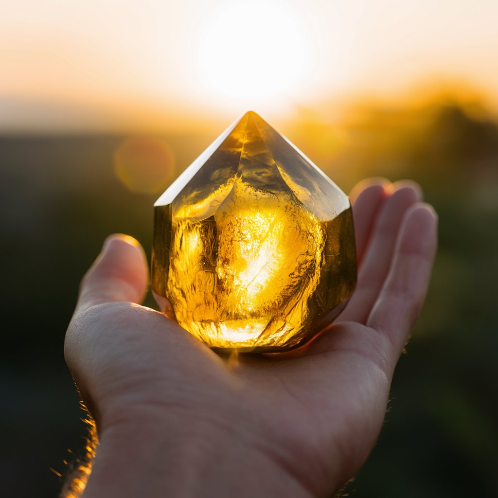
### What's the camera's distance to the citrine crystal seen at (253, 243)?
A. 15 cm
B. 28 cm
B

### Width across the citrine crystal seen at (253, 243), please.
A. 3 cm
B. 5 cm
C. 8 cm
C

